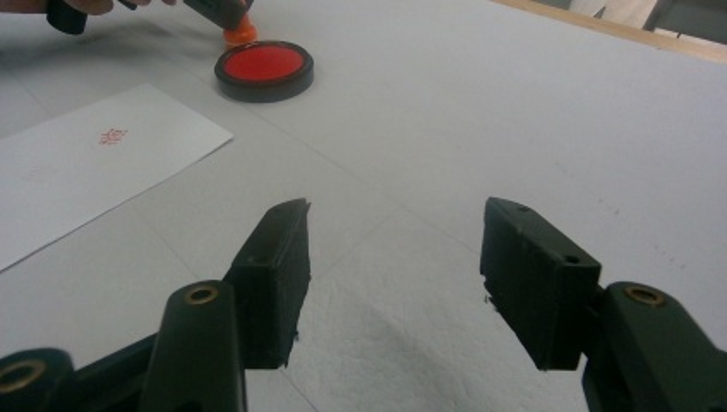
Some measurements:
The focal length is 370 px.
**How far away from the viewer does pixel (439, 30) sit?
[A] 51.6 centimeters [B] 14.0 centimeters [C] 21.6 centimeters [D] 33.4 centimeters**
D

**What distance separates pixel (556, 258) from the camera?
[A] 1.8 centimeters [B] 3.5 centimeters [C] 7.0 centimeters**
C

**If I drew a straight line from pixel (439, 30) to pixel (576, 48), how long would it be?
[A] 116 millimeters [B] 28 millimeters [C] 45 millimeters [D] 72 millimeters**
A

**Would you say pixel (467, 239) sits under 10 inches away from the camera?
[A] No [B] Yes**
B

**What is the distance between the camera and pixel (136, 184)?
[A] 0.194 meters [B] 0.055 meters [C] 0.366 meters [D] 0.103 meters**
A

